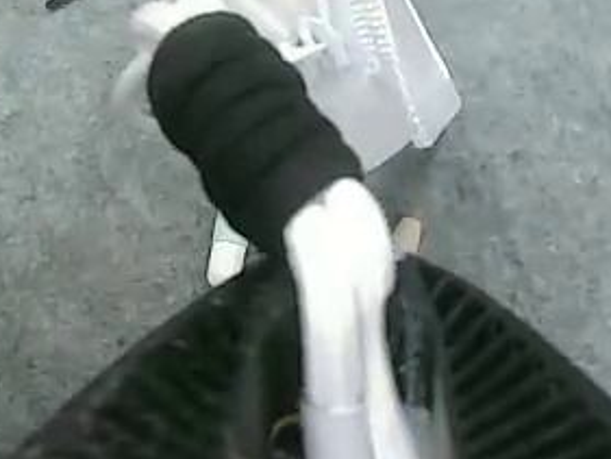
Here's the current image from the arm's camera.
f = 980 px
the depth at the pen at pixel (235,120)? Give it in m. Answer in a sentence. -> Measured from the camera, the pen at pixel (235,120) is 0.128 meters away.
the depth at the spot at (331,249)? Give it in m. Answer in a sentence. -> Measured from the camera, the spot at (331,249) is 0.125 meters away.
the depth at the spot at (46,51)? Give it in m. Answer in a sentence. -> Measured from the camera, the spot at (46,51) is 0.343 meters away.
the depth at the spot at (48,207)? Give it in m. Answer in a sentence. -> Measured from the camera, the spot at (48,207) is 0.333 meters away.
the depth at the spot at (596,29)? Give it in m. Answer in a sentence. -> Measured from the camera, the spot at (596,29) is 0.395 meters away.
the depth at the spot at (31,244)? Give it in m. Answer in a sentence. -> Measured from the camera, the spot at (31,244) is 0.330 meters away.
